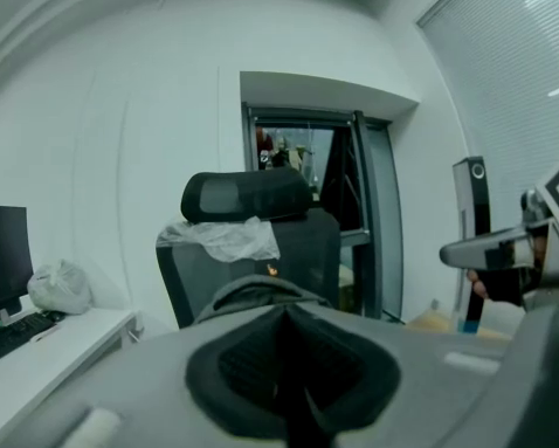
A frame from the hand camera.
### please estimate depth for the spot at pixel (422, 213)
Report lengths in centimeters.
101.8

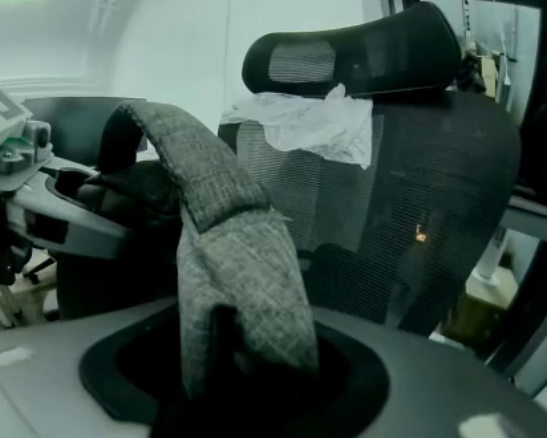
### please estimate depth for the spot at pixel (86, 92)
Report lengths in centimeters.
190.0

